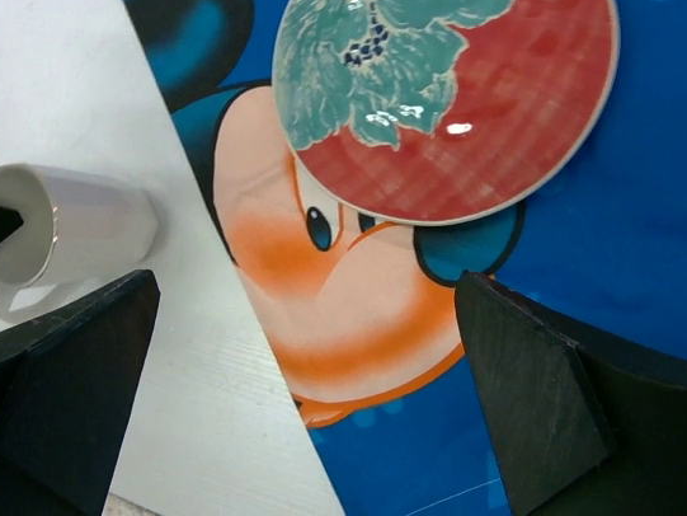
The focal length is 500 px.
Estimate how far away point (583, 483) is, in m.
0.08
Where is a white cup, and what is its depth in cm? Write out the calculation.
Position in the image: (88, 226)
Endpoints: (35, 166), (81, 280)
Size in pixels = sqrt((81 - 35)^2 + (280 - 166)^2) = 123 px
Physical size: about 8.5 cm
Depth = focal length * physical size / size in pixels = 500 * 8.5 / 123 = 34.6 cm
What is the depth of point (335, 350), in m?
0.35
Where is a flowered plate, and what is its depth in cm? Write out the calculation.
Position in the image: (447, 48)
Endpoints: (273, 65), (615, 65)
Size in pixels = 615 - 273 = 342 px
Physical size: about 21.3 cm
Depth = focal length * physical size / size in pixels = 500 * 21.3 / 342 = 31.1 cm
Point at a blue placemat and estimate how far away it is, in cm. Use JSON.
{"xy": [607, 245], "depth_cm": 29.4}
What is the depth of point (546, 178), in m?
0.29
